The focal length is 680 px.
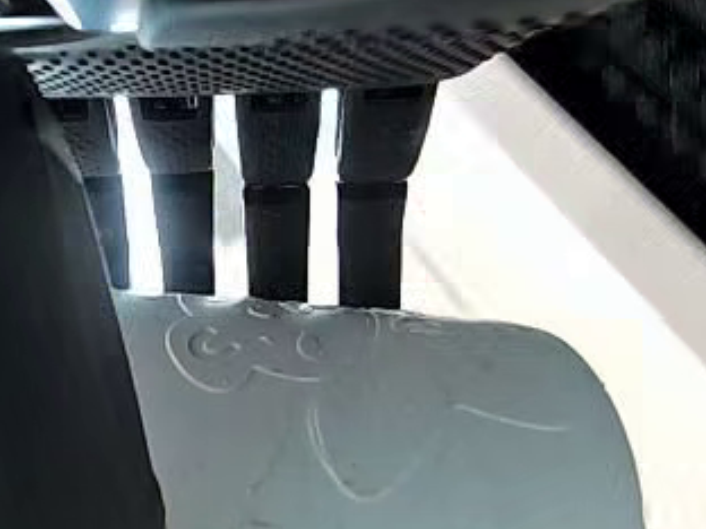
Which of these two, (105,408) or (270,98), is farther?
(270,98)

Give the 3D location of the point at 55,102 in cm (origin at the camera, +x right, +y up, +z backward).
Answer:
(-4.4, 2.5, -9.7)

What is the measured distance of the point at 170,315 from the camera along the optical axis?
4.47 inches

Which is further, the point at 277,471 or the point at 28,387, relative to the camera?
the point at 277,471

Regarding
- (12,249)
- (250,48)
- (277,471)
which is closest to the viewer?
(12,249)

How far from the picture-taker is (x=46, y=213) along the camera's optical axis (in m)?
0.06

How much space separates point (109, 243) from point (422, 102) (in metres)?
0.07

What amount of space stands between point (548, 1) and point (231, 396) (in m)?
0.07

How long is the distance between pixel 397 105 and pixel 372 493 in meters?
0.06

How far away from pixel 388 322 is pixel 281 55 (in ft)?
0.19

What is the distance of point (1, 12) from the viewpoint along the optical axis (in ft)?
0.19

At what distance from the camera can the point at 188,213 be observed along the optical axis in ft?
0.48

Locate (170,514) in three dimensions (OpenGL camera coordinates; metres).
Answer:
(-0.026, -0.037, -0.095)

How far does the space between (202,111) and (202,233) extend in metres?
0.04

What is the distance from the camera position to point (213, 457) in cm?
10.1

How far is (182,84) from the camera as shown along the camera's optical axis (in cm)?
8.8

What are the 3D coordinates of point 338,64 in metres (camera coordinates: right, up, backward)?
(-0.002, 0.024, -0.084)

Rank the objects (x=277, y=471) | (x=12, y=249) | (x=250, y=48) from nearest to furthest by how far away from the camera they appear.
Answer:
(x=12, y=249), (x=250, y=48), (x=277, y=471)

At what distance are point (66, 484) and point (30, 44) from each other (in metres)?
0.05

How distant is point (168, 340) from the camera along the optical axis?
4.33 inches

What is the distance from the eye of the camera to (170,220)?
5.70 inches

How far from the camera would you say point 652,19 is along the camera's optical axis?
50.8cm

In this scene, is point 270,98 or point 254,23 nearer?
point 254,23
